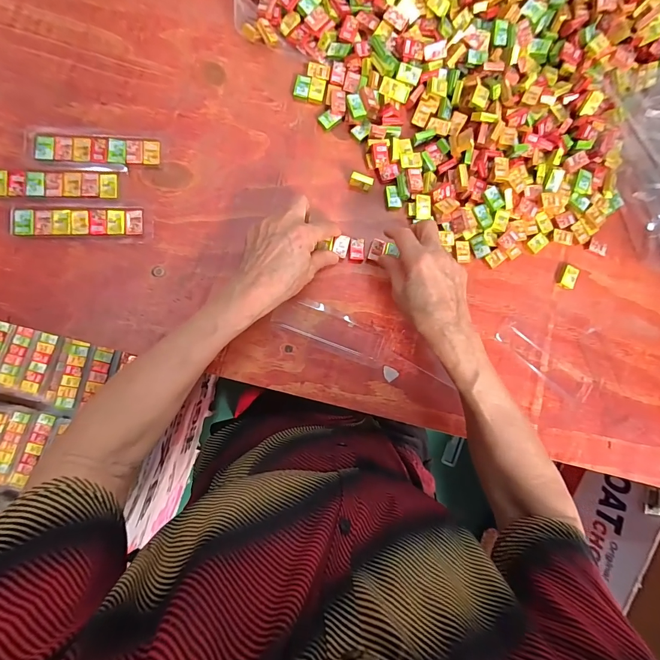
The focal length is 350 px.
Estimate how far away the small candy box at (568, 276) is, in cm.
43.4
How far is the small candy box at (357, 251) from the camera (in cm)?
40.2
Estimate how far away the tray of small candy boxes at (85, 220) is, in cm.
36.2
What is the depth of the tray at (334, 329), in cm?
38.8
